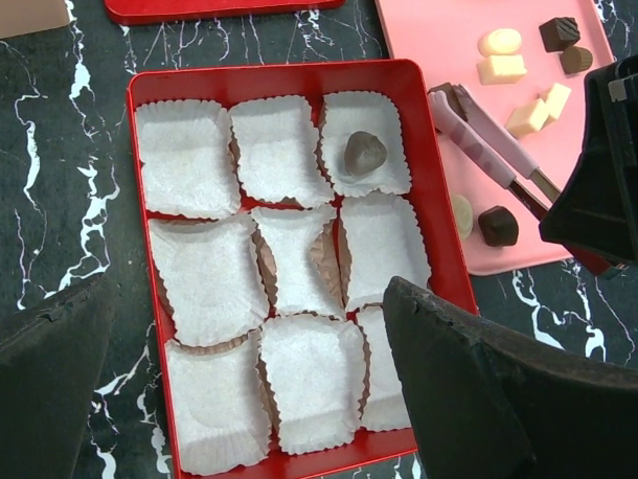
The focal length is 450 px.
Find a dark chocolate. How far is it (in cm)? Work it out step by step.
Location: (498, 223)
Edge pixels: (492, 208), (506, 246)
Apparent span = √((506 - 492)² + (246 - 208)²) = 40 px
Actual span ≈ 3.2 cm
Distance = focal length · actual span / apparent span = 450 · 3.2 / 40 = 36.0 cm
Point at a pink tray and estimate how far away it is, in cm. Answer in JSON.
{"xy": [436, 18], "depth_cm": 39.4}
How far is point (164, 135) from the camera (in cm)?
32.4
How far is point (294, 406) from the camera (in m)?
0.307
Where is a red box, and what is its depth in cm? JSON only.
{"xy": [230, 86], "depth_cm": 30.6}
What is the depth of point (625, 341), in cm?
37.2
